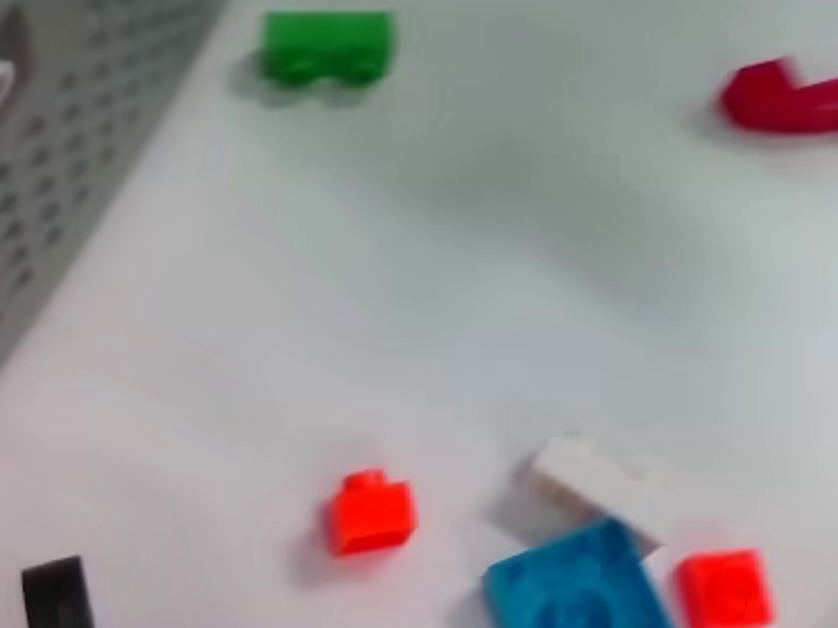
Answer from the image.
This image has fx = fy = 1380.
How wide must the gripper open to fit around the green block at (309, 46), in centimetres? Roughly 1.7 cm
Work out whether the blue block at (580, 617) or the green block at (309, 46) is the more distant one. The green block
Quick question, how long is the green block at (309, 46), in centimetres? Roughly 3.1 cm
